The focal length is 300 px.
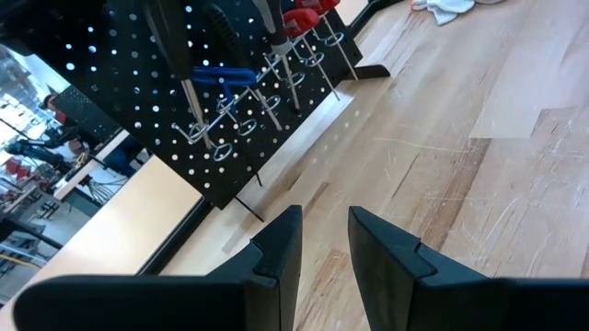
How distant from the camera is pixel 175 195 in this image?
59.5 cm

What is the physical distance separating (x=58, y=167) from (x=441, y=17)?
291.0 cm

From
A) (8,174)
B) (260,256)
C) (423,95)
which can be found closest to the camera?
(260,256)

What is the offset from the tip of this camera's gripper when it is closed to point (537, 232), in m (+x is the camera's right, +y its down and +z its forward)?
(0.132, 0.019, 0.064)

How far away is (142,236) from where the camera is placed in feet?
1.80

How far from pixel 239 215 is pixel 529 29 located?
1.253ft

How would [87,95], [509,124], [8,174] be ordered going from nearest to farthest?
[509,124] < [87,95] < [8,174]

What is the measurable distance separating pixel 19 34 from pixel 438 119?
37.3 cm

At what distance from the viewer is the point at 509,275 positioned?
16.8 centimetres

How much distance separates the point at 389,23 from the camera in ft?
1.78

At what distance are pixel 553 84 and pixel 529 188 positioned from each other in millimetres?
108

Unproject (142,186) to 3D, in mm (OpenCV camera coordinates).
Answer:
(-428, 50, 818)

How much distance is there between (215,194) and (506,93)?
31.6 cm

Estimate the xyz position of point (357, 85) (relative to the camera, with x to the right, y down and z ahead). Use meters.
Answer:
(0.090, -0.124, 0.445)

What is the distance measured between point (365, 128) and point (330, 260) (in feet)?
0.56

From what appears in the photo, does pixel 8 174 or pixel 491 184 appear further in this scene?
pixel 8 174

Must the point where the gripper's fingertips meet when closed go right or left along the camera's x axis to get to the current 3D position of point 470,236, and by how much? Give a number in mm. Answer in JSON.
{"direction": "right", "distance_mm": 104}

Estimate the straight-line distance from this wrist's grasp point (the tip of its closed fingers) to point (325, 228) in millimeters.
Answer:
177

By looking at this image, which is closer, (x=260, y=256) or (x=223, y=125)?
(x=260, y=256)

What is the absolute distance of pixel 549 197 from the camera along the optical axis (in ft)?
0.60

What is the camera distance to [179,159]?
0.33 meters

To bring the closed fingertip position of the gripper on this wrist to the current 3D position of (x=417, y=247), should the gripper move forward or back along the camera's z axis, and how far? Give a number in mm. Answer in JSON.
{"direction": "back", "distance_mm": 38}

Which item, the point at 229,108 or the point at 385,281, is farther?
the point at 229,108

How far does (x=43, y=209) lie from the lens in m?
2.76

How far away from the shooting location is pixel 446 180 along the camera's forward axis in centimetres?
23.7

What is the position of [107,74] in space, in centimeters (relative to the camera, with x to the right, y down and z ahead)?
(-17.8, -8.8, 27.7)

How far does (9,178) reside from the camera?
2.60 metres
